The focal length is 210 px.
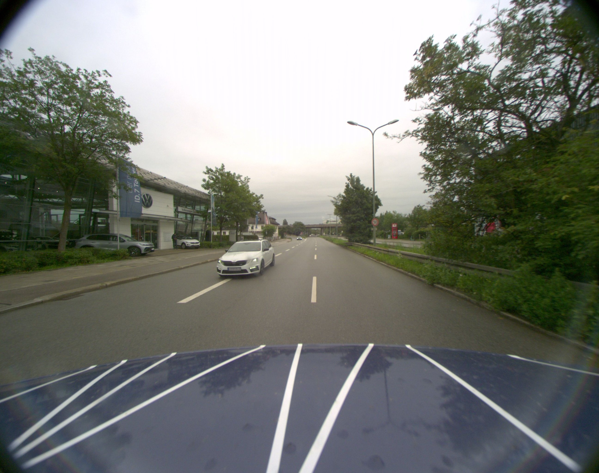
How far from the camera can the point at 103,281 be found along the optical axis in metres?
8.62

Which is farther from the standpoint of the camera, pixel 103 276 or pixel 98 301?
pixel 103 276

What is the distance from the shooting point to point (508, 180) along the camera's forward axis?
13.6 ft

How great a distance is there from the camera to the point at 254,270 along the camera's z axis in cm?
796

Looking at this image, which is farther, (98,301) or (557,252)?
(98,301)

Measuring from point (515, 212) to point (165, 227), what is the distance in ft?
86.3

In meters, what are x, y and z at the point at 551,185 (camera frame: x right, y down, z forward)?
(3.89, -0.82, 3.26)

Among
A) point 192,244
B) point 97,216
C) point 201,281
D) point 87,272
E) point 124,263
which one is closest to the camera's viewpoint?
point 201,281

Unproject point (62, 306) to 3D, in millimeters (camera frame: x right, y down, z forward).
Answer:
(-6707, 1888, 5918)

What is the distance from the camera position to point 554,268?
328 centimetres

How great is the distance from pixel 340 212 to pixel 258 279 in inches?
725

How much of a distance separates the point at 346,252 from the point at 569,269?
15.1 meters

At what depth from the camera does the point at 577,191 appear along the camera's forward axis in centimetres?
283

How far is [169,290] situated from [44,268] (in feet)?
29.6

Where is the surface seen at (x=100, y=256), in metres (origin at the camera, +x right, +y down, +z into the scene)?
(-12.87, 1.16, 13.53)

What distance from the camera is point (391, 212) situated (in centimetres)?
6241

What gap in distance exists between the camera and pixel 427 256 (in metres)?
7.29

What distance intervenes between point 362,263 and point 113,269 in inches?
521

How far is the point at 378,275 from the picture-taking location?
8.33 metres

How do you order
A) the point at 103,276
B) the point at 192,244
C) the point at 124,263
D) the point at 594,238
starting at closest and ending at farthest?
the point at 594,238 < the point at 103,276 < the point at 124,263 < the point at 192,244

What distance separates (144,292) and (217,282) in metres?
2.27

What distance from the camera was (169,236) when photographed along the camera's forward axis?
2302cm
